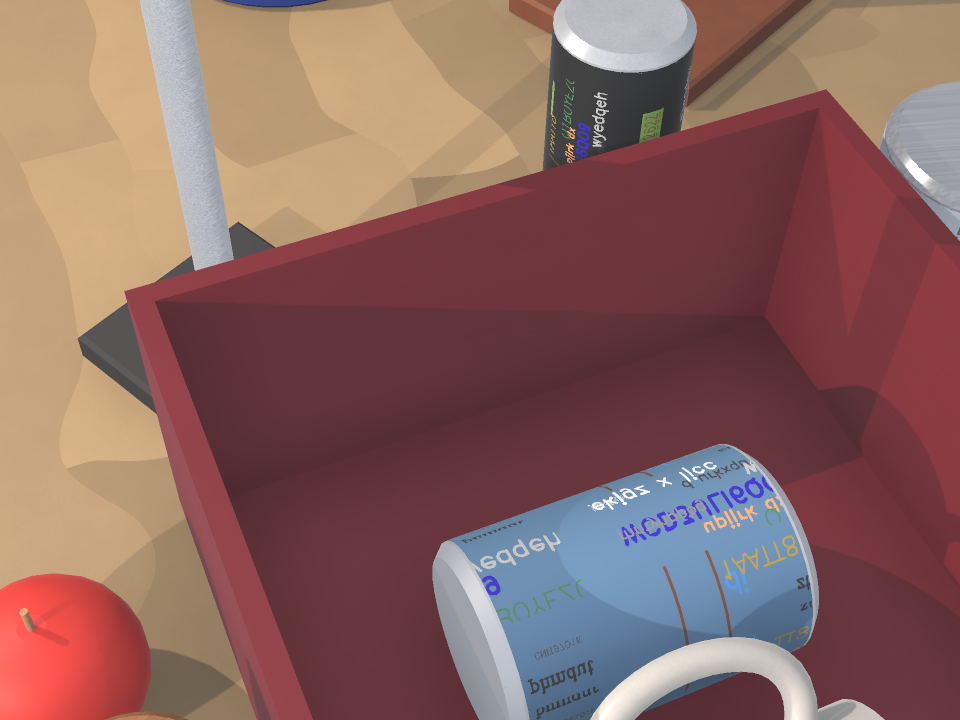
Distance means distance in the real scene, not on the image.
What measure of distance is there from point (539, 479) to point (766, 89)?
26.4 cm

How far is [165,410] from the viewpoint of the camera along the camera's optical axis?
0.433 m

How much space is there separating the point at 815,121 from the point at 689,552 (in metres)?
0.173

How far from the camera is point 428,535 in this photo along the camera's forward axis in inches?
20.96

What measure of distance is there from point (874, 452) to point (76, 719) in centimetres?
30.7

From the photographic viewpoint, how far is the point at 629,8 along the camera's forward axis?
524 millimetres

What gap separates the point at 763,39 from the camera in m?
0.720

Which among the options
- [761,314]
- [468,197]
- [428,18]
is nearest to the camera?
[468,197]

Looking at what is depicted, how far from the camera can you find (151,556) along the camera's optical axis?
1.733 ft

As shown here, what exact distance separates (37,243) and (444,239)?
234 millimetres

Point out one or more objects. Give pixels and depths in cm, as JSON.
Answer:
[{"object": "can", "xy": [623, 585], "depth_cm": 43.8}]

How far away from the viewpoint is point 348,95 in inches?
27.30

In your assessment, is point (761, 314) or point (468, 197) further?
point (761, 314)

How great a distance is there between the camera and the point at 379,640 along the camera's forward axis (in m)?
0.505

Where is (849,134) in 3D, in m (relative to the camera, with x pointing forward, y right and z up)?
(0.503, 0.131, 0.080)

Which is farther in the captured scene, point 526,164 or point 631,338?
point 526,164

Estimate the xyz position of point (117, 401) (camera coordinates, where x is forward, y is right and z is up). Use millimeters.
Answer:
(573, -146, -17)

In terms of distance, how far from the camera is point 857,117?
690mm
